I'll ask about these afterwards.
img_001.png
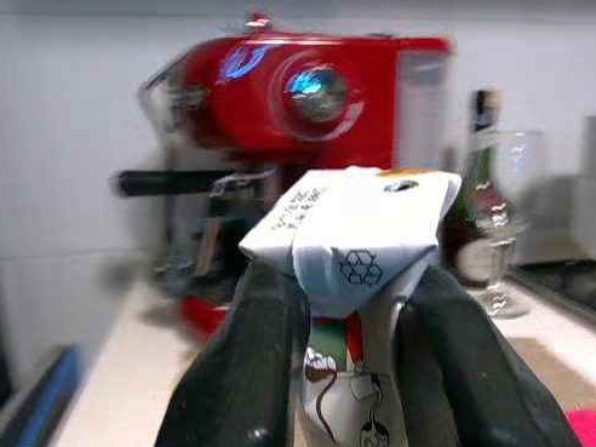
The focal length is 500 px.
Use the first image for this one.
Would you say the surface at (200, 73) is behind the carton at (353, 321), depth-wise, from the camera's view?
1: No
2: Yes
2
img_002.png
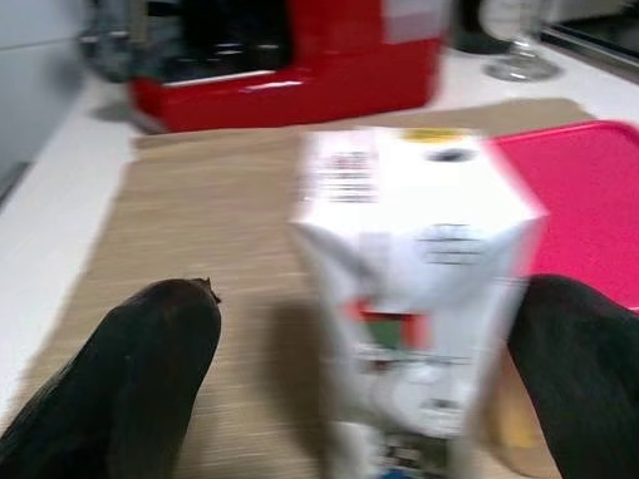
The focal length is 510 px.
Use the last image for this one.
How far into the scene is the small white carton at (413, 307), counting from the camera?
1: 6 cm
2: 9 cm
2
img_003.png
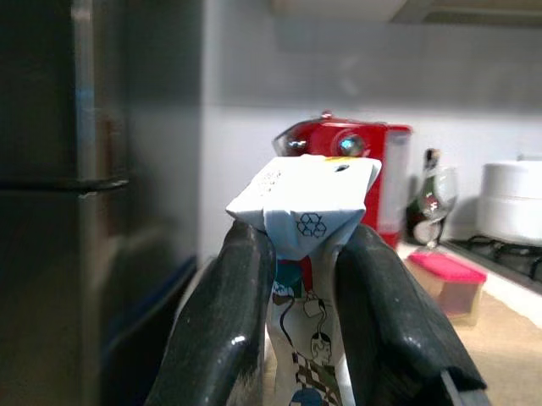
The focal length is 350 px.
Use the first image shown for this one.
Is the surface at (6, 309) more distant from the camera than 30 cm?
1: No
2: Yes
2
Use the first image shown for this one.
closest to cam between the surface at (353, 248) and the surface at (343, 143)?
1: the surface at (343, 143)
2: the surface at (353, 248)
2
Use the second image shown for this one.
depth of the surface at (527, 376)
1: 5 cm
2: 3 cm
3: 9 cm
3
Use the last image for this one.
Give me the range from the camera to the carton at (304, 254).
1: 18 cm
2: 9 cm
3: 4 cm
2
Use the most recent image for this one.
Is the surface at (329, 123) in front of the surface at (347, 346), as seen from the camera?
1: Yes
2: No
2
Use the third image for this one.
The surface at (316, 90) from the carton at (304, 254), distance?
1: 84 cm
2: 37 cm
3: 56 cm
1
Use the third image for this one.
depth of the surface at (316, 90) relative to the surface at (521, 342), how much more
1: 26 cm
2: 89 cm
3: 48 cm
3
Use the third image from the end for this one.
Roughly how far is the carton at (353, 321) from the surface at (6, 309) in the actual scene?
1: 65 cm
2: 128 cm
1
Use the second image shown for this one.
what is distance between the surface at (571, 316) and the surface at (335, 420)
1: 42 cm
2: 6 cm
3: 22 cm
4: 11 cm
2
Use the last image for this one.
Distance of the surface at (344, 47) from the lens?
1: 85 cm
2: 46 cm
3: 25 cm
1
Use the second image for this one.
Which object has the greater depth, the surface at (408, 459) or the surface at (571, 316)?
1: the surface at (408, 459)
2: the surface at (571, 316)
1
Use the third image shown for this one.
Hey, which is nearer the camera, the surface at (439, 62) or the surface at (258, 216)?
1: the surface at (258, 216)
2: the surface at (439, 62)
1
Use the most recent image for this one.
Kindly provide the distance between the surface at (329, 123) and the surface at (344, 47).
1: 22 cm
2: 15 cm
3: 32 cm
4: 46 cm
3
